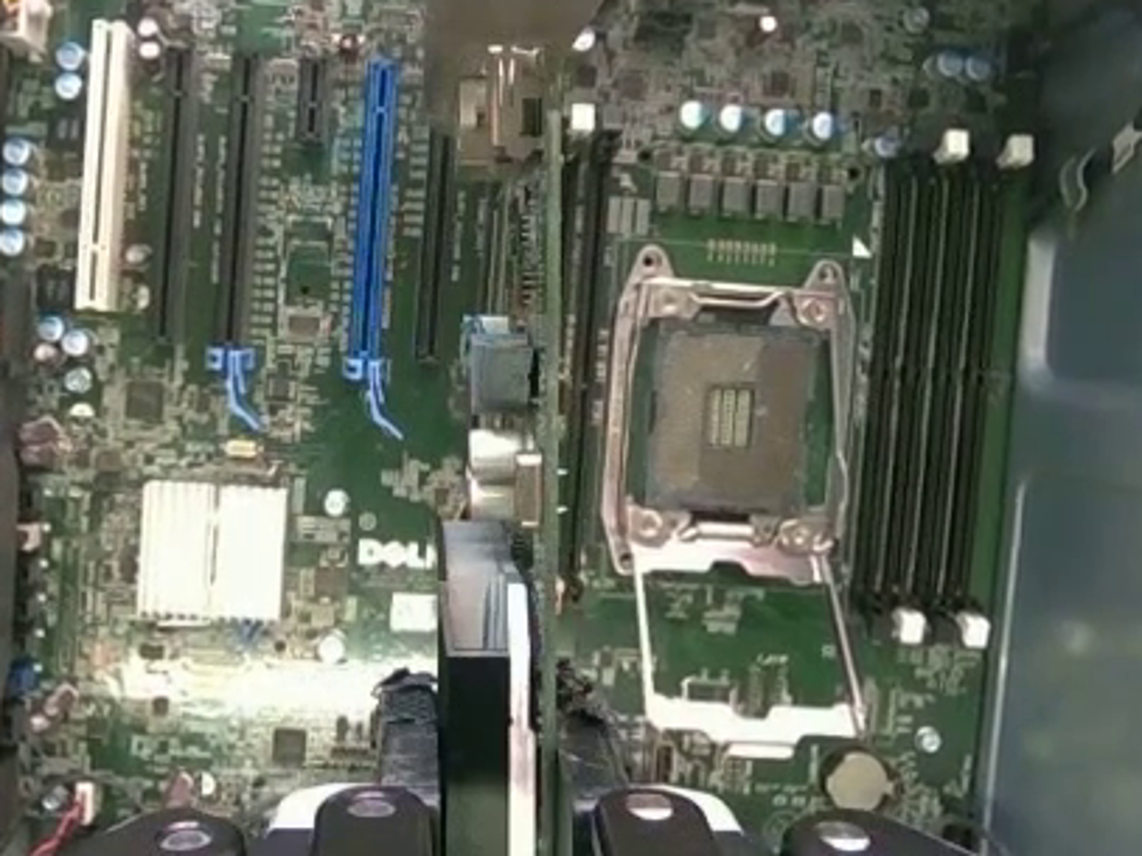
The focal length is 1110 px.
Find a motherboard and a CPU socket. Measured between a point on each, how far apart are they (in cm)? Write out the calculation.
Motherboard: pixel (273, 276), depth ~ 34.3 cm
CPU socket: pixel (728, 397), depth ~ 34.6 cm
Offset in the image plane ~ 14.7 cm
Depth offset = 34.6 - 34.3 = 0.3 cm
Straight-line distance = sqrt(offset in the image plane**2 + depth offset**2) = sqrt(14.7**2 + 0.3**2) = 14.7 cm
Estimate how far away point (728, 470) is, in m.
0.35
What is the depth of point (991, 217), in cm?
34.6
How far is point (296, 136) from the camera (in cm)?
33.5
